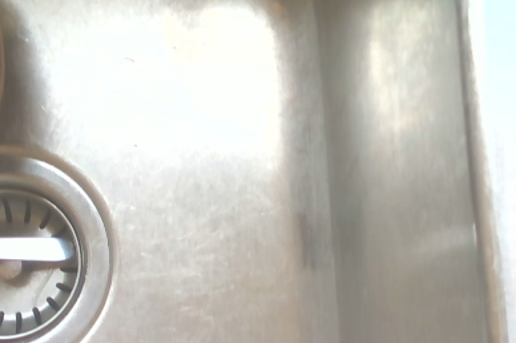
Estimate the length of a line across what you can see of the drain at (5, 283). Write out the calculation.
Physical span: about 7.6 cm
Edge pixels: (5, 190), (5, 341)
Span in pixels = 341 - 190 = 151 px
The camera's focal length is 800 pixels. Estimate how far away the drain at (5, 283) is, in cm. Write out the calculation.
Depth = focal length * physical span / span in pixels = 800 * 7.6 / 151 = 40.3 cm
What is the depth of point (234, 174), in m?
0.408
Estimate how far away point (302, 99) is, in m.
0.408
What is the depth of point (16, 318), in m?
0.408
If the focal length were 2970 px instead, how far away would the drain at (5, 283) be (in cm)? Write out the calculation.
Depth = focal length * physical span / span in pixels = 2970 * 7.6 / 151 = 149.5 cm
